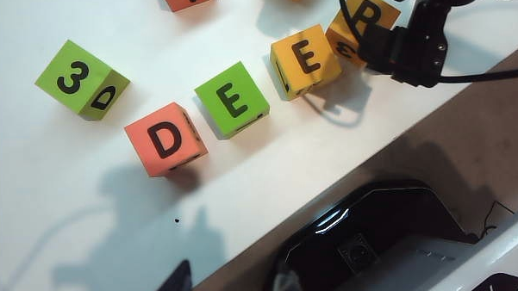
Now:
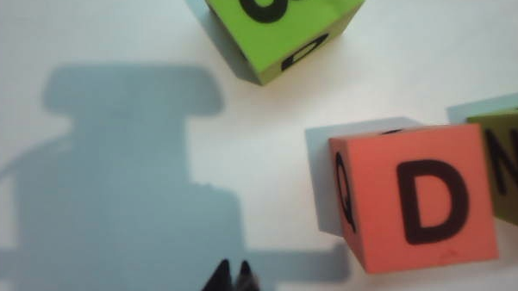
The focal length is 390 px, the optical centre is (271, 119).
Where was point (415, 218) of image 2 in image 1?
[161, 147]
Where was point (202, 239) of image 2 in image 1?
[95, 203]
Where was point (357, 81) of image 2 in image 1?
[145, 101]
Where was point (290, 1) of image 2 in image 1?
[80, 80]
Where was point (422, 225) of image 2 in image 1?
[165, 149]
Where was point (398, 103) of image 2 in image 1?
[168, 104]
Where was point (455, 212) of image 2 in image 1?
[176, 139]
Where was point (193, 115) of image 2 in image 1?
[70, 146]
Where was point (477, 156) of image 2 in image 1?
[178, 114]
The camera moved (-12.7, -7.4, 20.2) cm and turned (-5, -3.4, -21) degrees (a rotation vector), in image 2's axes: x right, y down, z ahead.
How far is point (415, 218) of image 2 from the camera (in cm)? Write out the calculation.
Same point in image 1: (161, 147)
Lens distortion: small
With the camera's turn undone = (161, 147) rotated by (5, 3.4, 21) degrees = (188, 77)
Parallax in x = 188 − 415 = -227 px
Pixels from centre = 188 − 271 = -83 px
Depth = (focal length × move right − pixels from centre × move ahead) / parallax = (390 × (-12.7) − (-83) × 20.2) / (-227) = (-4953 − (-1676.6)) / (-227) = -3276.4 / (-227) = 14.4 cm
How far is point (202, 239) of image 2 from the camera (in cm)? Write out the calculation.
Same point in image 1: (95, 203)
Lens distortion: small
With the camera's turn undone = (95, 203) rotated by (5, 3.4, 21) degrees = (111, 105)
Parallax in y = 105 − 239 = -134 px
Pixels from centre = 105 − 119 = -14 px
Depth = (focal length × move down − pixels from centre × move ahead) / parallax = (390 × (-7.4) − (-14) × 20.2) / (-134) = (-2886 − (-282.8)) / (-134) = -2603.2 / (-134) = 19.4 cm
